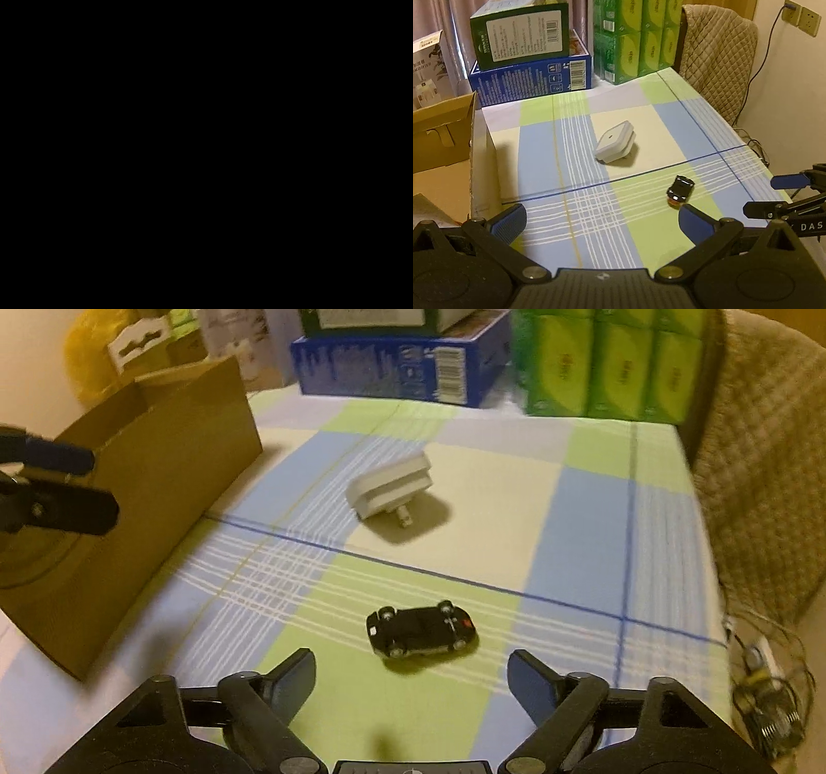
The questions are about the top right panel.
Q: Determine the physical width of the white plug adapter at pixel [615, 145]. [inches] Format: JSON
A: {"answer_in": 2.9}
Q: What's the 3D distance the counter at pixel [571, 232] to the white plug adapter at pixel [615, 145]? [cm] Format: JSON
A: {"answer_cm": 14.2}
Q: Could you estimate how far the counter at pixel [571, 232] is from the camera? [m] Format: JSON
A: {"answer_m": 0.301}
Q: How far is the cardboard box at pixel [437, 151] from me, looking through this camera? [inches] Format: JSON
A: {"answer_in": 13.3}
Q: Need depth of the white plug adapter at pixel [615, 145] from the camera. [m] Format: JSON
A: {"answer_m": 0.348}
